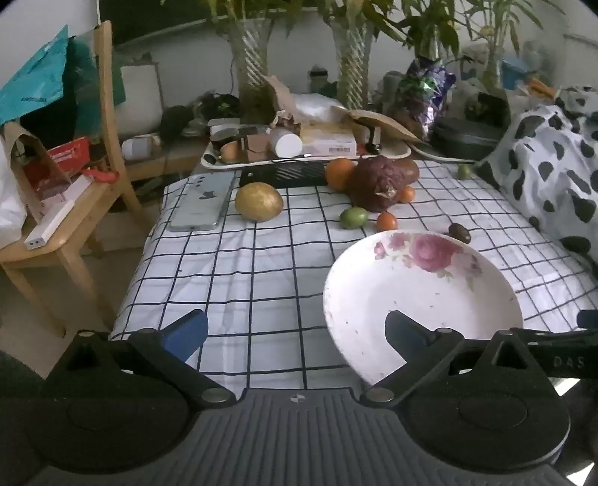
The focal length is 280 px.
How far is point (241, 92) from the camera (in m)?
0.57
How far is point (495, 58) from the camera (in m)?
0.50
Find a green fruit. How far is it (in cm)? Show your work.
Pixel: (354, 218)
Opposite edges: (339, 218), (367, 218)
Apparent span = 367 - 339 = 28 px
Physical span: about 3.7 cm
Distance from the camera = focal length * physical span / apparent span = 280 * 3.7 / 28 = 37.0 cm
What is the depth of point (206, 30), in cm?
80.0
